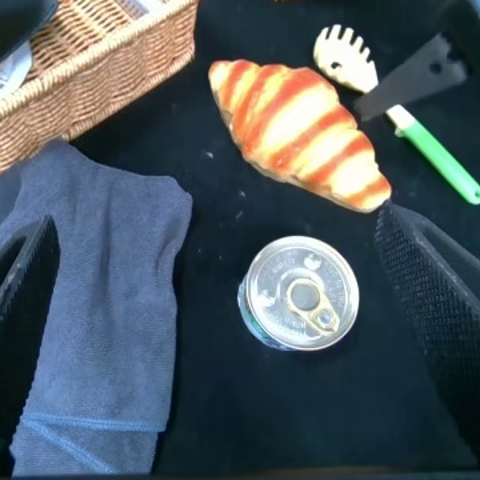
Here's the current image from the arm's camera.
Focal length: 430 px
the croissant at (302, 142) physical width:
7.2 centimeters.
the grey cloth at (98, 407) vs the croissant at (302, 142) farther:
The croissant.
